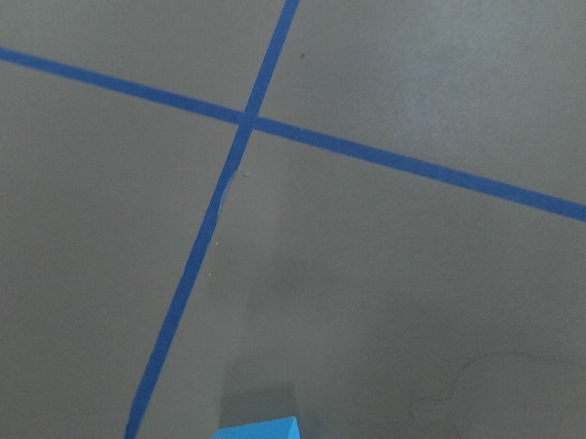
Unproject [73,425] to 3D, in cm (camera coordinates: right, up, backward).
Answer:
(-13.6, -12.7, -26.9)

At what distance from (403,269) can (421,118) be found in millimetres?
98

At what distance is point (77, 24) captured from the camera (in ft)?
1.05

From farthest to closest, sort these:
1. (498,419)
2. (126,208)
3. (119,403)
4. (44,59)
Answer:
(44,59)
(126,208)
(119,403)
(498,419)

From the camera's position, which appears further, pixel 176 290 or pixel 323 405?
pixel 176 290

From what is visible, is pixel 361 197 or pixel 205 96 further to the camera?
pixel 205 96

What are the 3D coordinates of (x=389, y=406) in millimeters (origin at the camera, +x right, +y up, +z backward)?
(56, -109, -254)

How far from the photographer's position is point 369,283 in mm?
267

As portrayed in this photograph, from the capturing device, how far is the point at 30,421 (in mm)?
272

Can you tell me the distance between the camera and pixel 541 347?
0.828 ft

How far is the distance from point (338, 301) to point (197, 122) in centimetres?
15.1

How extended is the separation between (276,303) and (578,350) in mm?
177

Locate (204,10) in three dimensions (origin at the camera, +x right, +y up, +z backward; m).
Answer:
(-0.063, 0.149, -0.311)

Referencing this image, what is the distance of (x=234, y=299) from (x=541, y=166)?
20.8cm

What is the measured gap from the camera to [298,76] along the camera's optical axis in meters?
0.29

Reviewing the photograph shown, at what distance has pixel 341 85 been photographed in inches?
11.44

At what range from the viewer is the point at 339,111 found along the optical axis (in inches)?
11.33

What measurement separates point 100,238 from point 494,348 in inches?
10.03

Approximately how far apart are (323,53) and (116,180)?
16.4 centimetres

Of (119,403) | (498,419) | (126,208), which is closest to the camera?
(498,419)

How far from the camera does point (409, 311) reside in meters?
0.26

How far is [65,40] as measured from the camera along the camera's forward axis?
31.8cm
